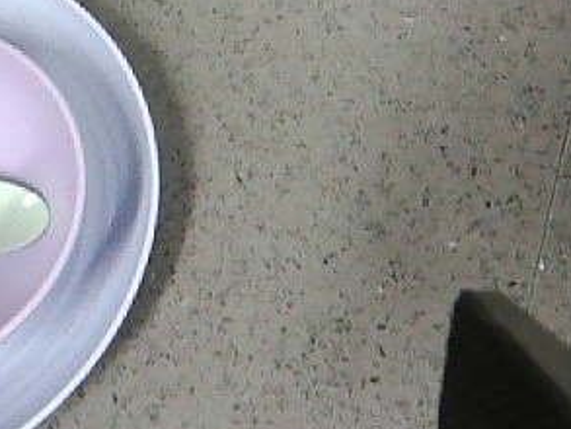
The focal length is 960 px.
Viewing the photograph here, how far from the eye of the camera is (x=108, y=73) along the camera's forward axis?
1.212ft

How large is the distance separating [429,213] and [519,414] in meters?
0.29

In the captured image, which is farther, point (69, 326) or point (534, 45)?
point (534, 45)

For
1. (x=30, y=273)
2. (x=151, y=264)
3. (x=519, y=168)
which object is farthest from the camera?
(x=519, y=168)

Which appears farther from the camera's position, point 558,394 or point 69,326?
point 69,326

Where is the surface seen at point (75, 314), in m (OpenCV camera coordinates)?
(-0.076, 0.036, 0.349)

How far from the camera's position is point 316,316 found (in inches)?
14.41

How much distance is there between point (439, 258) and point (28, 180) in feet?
0.53

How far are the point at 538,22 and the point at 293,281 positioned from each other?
0.525ft

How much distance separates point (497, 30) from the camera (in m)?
0.42

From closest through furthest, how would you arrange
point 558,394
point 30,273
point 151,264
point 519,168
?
1. point 558,394
2. point 30,273
3. point 151,264
4. point 519,168

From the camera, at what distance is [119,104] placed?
368 millimetres

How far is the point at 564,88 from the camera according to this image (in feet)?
1.34

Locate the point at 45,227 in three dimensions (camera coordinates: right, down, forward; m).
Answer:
(-0.089, 0.005, 0.355)

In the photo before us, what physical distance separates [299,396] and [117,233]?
0.09 metres

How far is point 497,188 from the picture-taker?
390mm

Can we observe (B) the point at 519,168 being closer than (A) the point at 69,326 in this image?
No

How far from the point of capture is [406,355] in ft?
1.19

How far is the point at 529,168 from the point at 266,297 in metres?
0.12

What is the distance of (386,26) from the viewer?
1.359 feet

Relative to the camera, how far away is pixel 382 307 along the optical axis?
369 mm

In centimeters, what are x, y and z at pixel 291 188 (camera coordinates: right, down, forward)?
(0.2, -1.0, 38.4)

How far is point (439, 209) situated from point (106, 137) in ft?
0.44
